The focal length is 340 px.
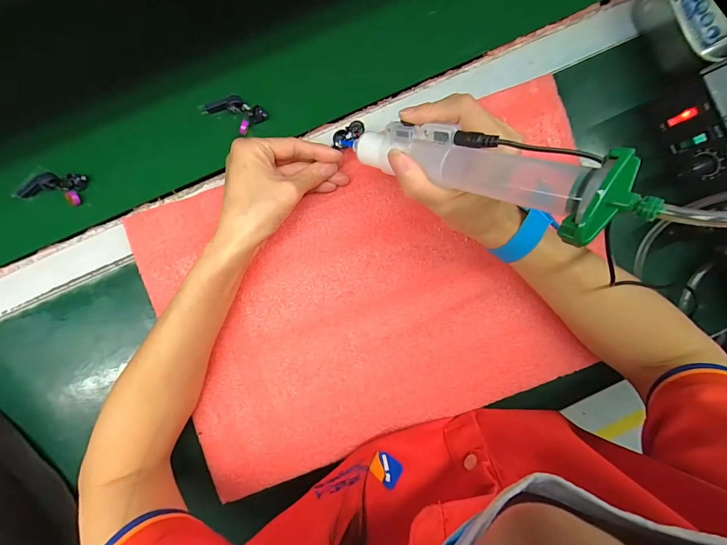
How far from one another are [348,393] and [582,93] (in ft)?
1.199

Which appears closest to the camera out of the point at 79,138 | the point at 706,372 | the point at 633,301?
the point at 706,372

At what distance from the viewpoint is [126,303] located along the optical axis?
0.310 metres

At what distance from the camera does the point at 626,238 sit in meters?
0.308

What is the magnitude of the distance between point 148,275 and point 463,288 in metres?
0.283

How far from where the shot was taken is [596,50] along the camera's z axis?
32.8cm

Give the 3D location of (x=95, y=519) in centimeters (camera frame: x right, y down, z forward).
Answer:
(-18.4, 16.9, 23.4)

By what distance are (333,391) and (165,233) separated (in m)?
0.205

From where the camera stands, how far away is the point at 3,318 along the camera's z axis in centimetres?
30.6

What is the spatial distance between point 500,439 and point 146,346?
27.7 centimetres

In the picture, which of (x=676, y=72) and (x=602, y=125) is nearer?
(x=676, y=72)

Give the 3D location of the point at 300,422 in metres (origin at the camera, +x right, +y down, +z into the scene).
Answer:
(-0.056, 0.135, 0.305)

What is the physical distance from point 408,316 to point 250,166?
0.594 feet

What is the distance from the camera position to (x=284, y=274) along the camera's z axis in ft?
1.009

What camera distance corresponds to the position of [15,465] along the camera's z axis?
29.8cm

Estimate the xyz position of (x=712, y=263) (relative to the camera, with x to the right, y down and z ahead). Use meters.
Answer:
(0.307, -0.008, 0.300)

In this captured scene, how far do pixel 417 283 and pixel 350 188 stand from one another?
0.106m

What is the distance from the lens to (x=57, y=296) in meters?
0.308

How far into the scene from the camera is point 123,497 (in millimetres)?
238

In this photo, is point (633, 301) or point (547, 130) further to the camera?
point (547, 130)

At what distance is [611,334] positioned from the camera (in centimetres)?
28.9

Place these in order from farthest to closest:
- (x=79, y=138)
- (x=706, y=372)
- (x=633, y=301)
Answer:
(x=79, y=138) → (x=633, y=301) → (x=706, y=372)
